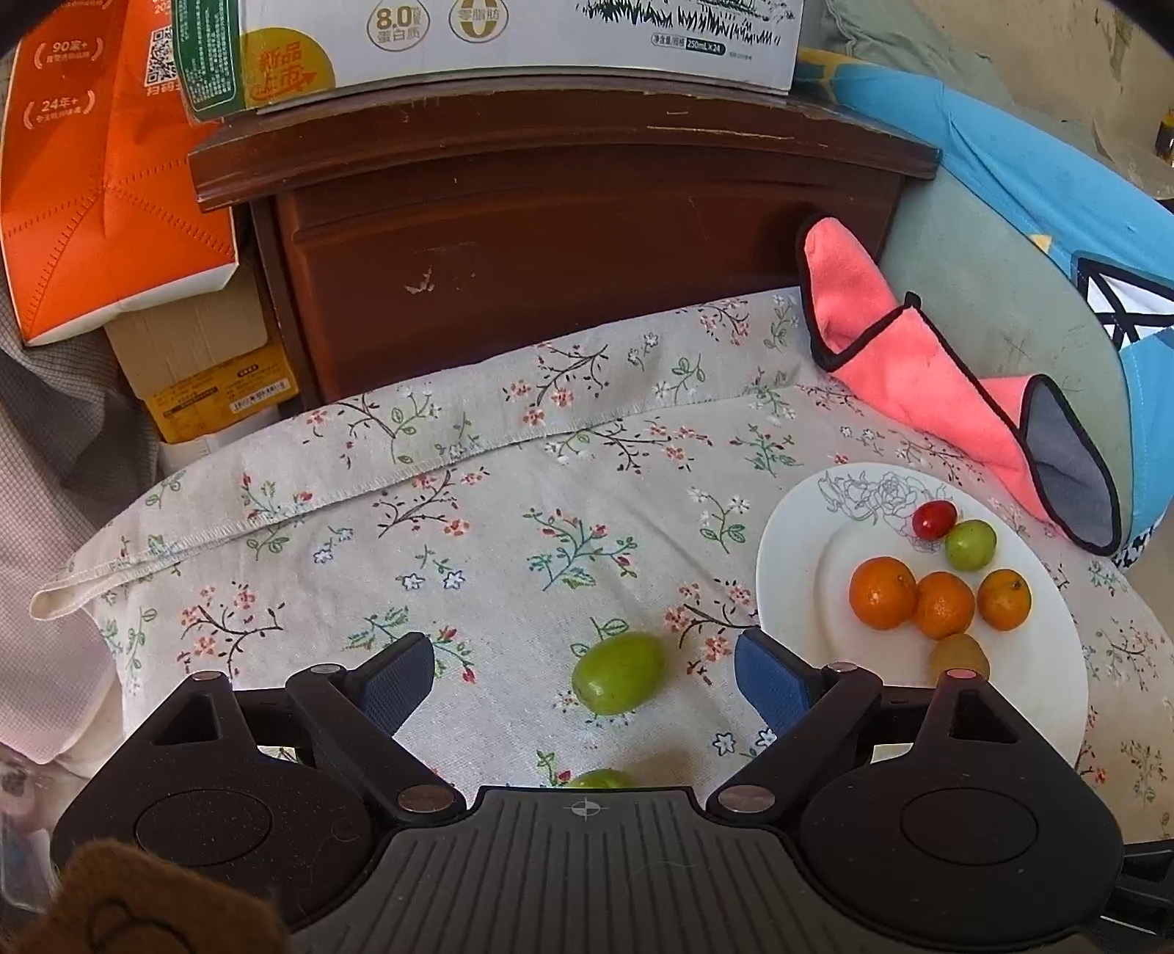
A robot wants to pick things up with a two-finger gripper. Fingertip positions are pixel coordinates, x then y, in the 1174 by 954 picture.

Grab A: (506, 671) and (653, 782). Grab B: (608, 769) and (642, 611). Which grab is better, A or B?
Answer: B

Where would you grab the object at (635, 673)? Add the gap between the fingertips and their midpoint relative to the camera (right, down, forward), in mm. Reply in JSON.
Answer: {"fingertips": [[575, 641], [664, 722]], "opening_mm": 48, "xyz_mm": [12, 67, 204]}

